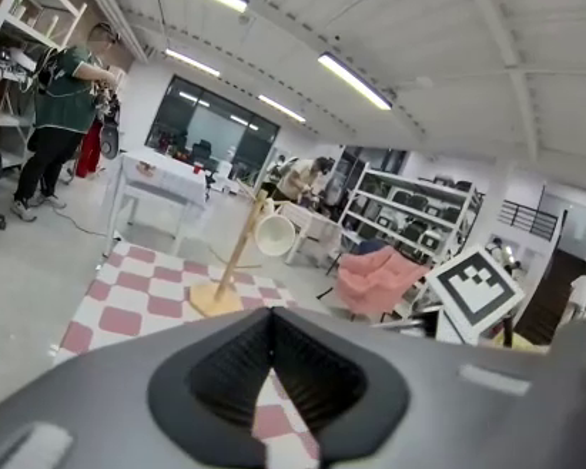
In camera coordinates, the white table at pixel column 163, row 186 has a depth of 1.2 meters.
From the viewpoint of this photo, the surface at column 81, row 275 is 1.0 meters away.
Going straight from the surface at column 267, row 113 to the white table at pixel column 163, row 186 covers 4.0 meters.
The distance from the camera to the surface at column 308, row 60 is 2.6 meters.
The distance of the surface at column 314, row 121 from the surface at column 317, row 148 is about 0.7 meters.
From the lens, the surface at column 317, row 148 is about 4.9 meters away.
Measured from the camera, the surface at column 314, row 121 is 4.4 meters away.
